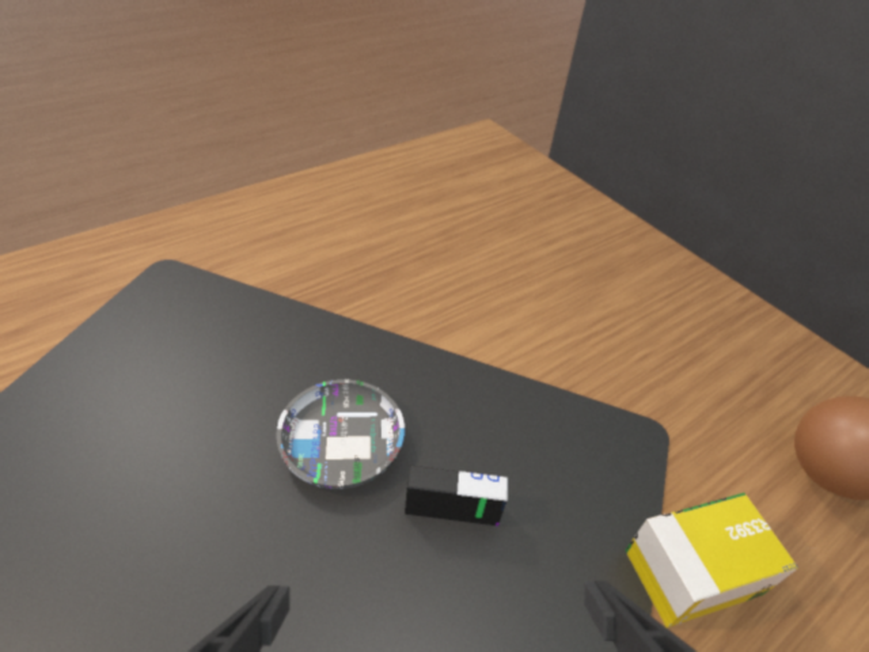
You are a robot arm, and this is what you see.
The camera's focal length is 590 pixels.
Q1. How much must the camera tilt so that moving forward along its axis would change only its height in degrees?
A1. 45

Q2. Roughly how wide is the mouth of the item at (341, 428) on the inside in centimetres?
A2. 7.7

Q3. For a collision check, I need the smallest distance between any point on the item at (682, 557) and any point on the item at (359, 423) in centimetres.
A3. 15.0

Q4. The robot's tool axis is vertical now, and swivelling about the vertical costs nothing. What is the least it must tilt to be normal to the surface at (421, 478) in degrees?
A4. 0

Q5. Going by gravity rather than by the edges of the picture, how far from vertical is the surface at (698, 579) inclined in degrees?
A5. 90

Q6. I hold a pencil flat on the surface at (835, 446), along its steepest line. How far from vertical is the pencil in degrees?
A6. 28

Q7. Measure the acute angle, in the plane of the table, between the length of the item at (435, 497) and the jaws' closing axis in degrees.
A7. 6

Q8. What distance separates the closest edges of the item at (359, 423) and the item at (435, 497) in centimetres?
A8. 1.6

